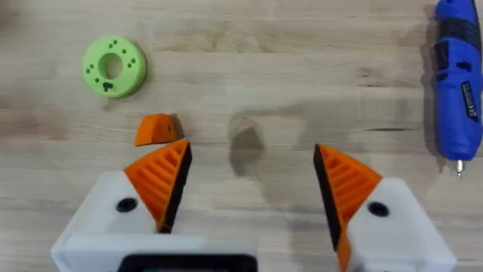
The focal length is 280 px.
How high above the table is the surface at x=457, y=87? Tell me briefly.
Relative to the table, the height of the surface at x=457, y=87 is 3.8 centimetres.
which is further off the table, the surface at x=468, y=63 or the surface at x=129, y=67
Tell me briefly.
Of the surface at x=468, y=63 and the surface at x=129, y=67, the surface at x=468, y=63 is higher.
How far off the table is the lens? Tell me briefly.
The camera is 39.5 centimetres above the table.
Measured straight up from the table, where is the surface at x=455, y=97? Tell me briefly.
Measured up from the table, the surface at x=455, y=97 is at 3.7 centimetres.
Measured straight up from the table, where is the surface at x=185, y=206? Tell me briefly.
Relative to the table, the height of the surface at x=185, y=206 is 0.0 centimetres.
